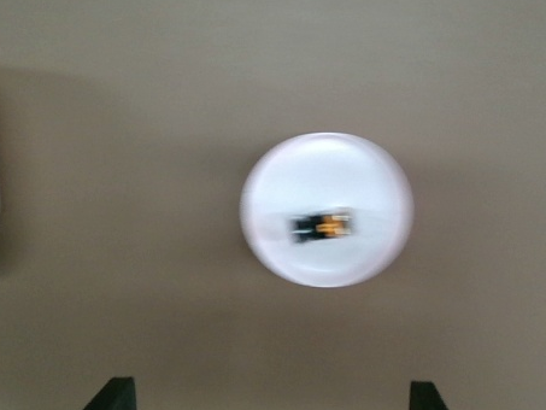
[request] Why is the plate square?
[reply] The plate is not square; it is round.
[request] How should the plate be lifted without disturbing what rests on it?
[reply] It should be grasped gently by the rim and kept level while being raised.
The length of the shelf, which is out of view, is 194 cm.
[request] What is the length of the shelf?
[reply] 194 cm
[request] Where along the depth axis is the plate located at column 330, row 167, counting from the camera?
[reply] 0.540 m
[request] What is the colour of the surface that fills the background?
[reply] Brownish grey
[request] How much distance separates the camera from pixel column 64, row 25?
[reply] 0.529 m
[request] please estimate depth for pixel column 371, row 174
[reply] 0.535 m
